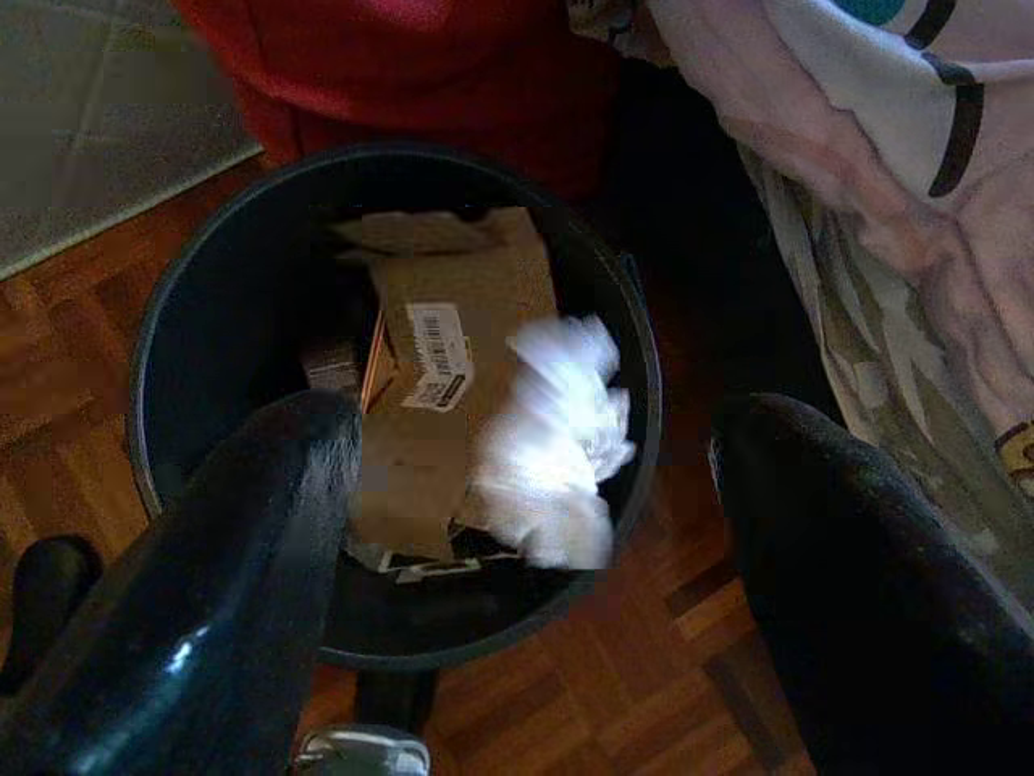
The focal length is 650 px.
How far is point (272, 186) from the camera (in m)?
0.369
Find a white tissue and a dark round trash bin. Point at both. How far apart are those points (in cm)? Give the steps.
White tissue: pixel (554, 443), depth ≈ 38.6 cm
Dark round trash bin: pixel (281, 214), depth ≈ 39.3 cm
Gap across the image ≈ 21.6 cm
Depth gap = 39.3 - 38.6 = 0.7 cm
Straight-line distance = sqrt(gap across the image^2 + depth gap^2) = sqrt(21.6^2 + 0.7^2) = 21.6 cm
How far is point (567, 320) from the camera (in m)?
0.426
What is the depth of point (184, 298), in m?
0.360
